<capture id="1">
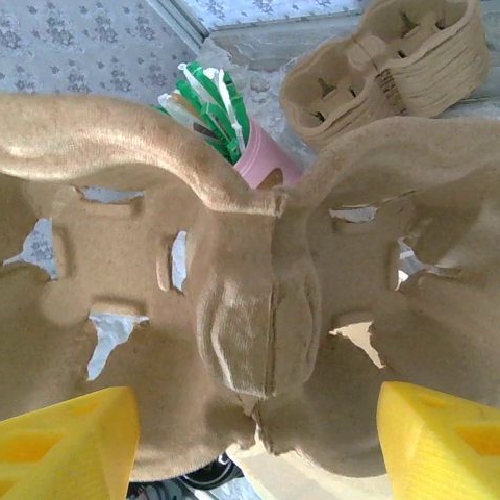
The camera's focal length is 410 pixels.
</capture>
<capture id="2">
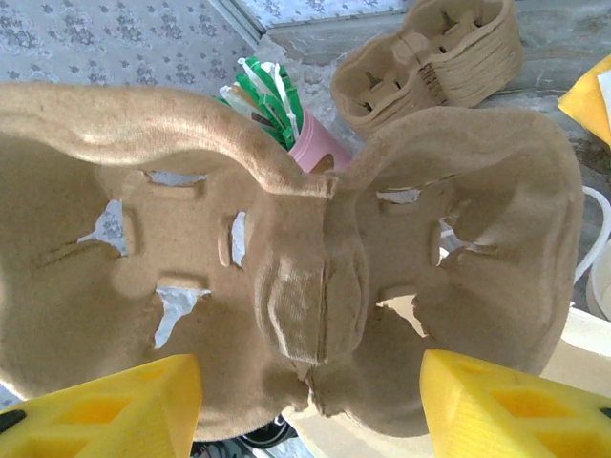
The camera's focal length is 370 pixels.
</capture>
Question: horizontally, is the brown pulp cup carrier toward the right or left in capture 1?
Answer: Right.

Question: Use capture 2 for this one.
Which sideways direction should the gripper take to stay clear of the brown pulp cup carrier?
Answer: Left.

